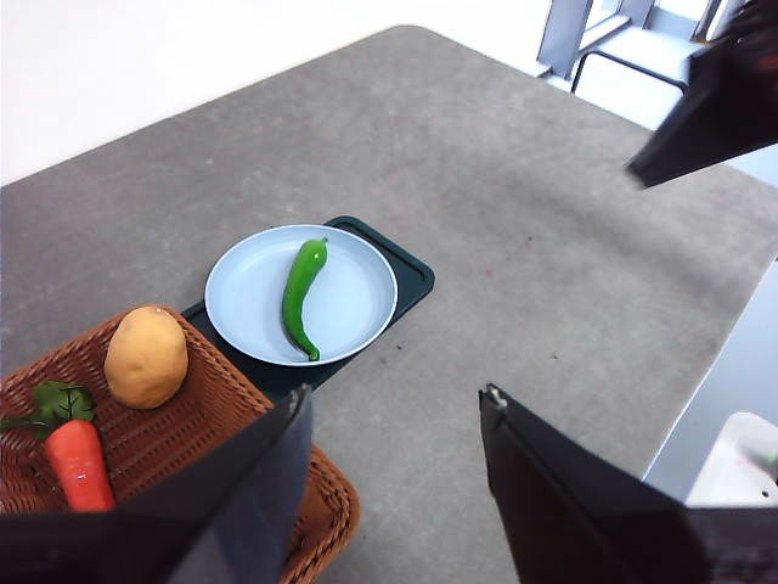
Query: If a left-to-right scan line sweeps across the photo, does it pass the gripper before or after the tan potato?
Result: after
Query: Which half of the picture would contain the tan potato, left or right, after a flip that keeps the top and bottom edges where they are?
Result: right
